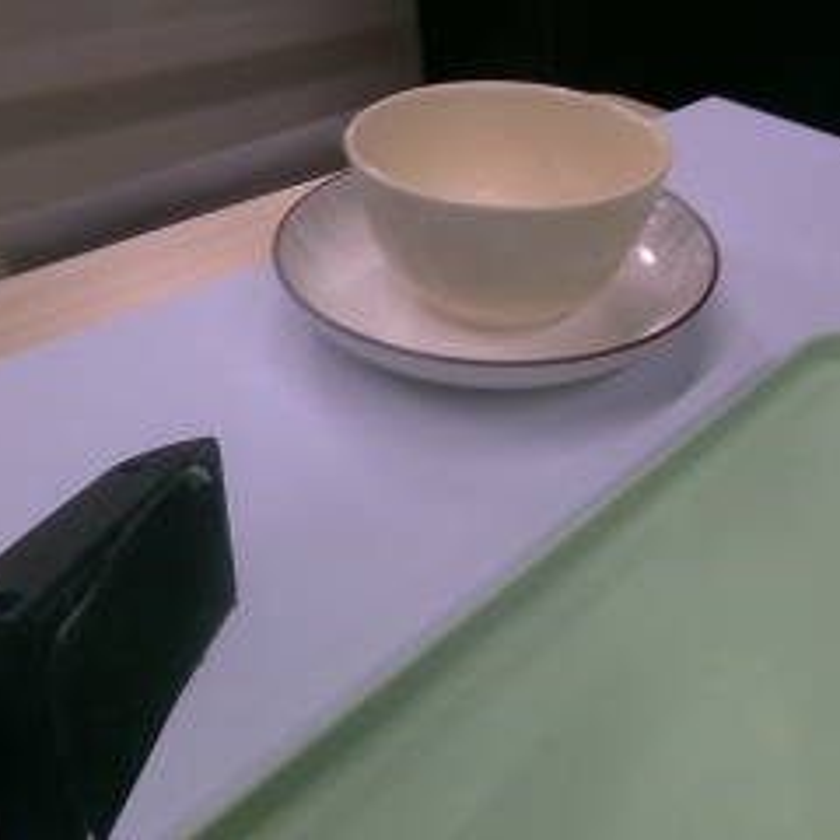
how wide would u say the bowl is
I need it in millimetres.
=> 99
How far away from the viewer does the bowl sit, in millimetres?
=> 341
distance the bowl near (512, 169) and the white plate near (348, 288)
I need it in millimetres.
=> 92
